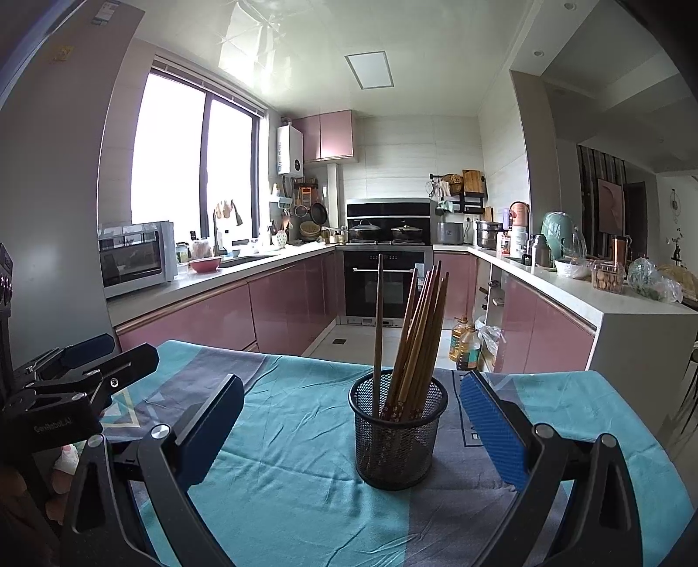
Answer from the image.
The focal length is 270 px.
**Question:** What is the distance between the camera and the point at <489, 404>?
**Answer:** ~8.6 centimeters.

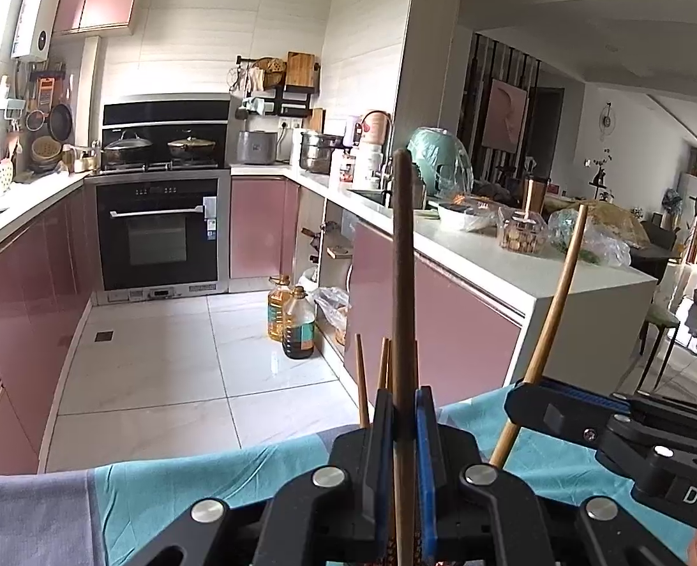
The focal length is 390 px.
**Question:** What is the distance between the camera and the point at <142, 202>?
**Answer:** ~194.6 centimeters.

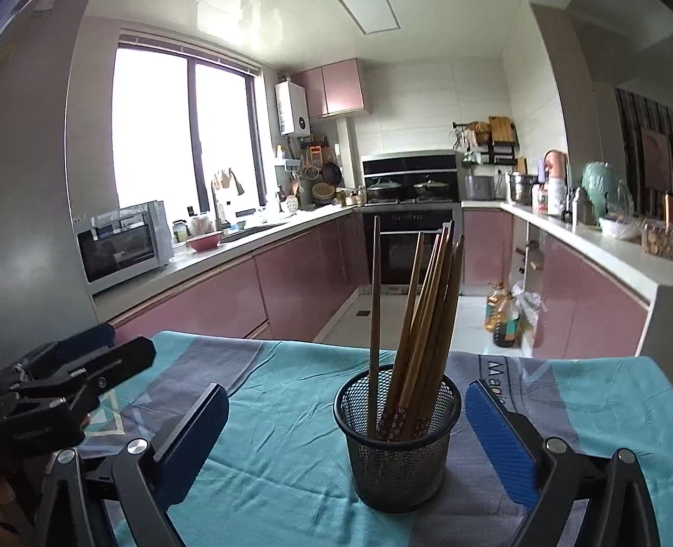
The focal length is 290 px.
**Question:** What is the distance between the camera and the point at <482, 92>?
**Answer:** ~209.6 centimeters.

